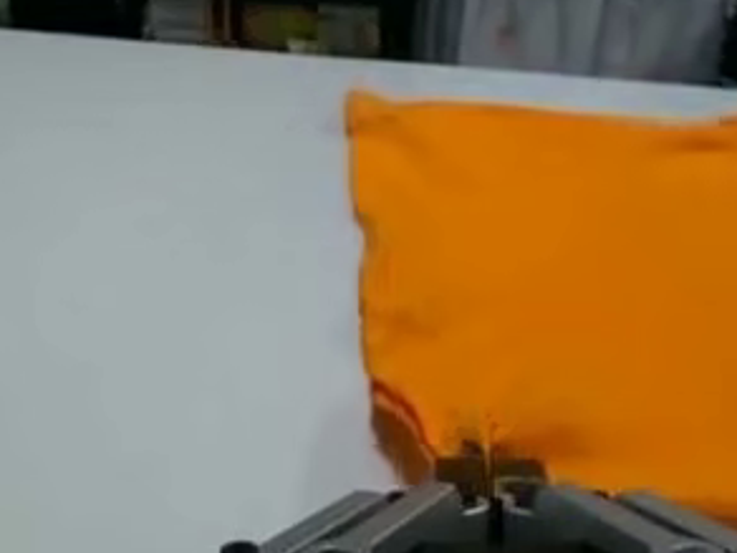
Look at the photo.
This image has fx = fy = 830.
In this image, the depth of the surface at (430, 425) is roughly 11.2 in.
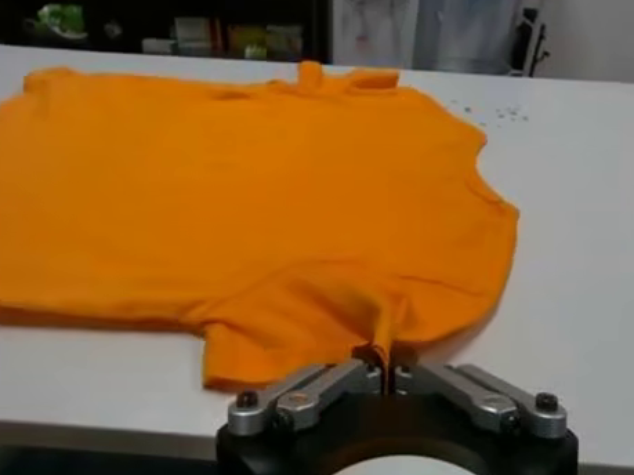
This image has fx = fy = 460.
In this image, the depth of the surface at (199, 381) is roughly 10.0 in.
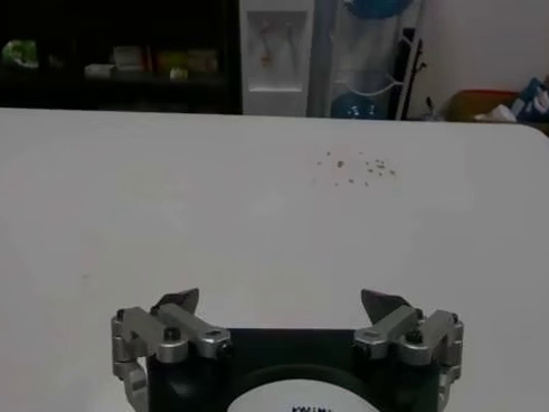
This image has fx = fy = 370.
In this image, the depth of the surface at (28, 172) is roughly 19.1 in.
